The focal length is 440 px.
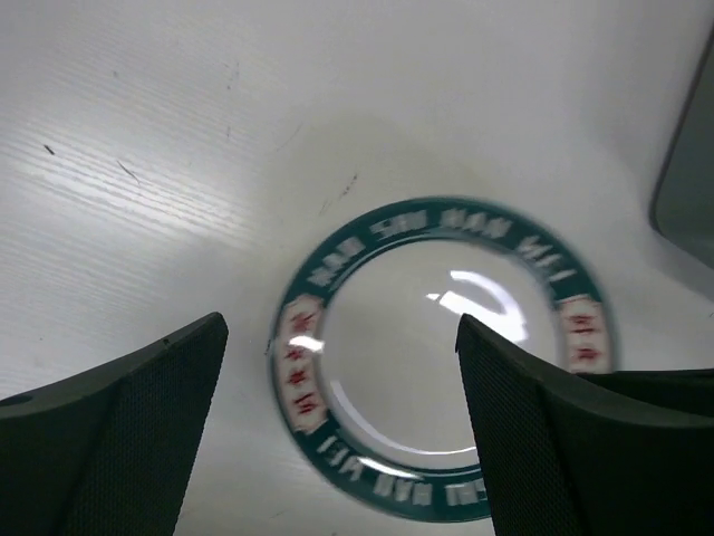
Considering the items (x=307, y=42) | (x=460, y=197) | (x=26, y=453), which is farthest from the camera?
(x=460, y=197)

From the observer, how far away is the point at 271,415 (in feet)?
1.014

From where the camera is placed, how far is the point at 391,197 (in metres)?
0.333

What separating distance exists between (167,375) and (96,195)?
211 mm

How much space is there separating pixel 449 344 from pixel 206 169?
0.225m

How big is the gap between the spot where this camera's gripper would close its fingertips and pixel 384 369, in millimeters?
197

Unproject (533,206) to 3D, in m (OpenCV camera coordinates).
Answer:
(0.153, -0.057, 0.379)

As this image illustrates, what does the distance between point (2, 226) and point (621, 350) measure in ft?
1.661

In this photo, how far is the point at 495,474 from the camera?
0.358 ft

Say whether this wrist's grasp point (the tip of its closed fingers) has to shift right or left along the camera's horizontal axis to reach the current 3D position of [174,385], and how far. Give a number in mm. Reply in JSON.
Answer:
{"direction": "left", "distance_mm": 39}

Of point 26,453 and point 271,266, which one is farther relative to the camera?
point 271,266

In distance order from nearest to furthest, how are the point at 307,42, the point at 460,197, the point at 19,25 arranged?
the point at 19,25 < the point at 307,42 < the point at 460,197

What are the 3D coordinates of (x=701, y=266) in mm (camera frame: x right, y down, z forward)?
(362, -6, 456)

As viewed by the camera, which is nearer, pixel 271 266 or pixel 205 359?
pixel 205 359

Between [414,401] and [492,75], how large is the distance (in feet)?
0.895

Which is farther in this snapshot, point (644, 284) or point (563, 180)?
point (644, 284)

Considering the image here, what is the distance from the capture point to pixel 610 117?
402 millimetres

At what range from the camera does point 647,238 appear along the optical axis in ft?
1.402

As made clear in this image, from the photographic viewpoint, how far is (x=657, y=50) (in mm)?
418

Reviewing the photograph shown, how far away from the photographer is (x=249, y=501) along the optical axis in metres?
0.310

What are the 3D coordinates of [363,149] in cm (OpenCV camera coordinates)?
(0.4, -9.1, 32.4)

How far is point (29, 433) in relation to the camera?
61 millimetres

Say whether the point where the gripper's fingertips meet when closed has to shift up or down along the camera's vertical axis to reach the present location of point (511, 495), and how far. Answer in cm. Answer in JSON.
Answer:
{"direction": "down", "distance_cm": 3.4}

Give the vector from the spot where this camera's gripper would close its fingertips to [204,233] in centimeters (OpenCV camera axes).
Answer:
(-9.5, -4.2, 14.0)

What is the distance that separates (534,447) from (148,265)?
259 millimetres

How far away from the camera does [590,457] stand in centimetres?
6.5

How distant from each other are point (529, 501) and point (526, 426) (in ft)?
0.049
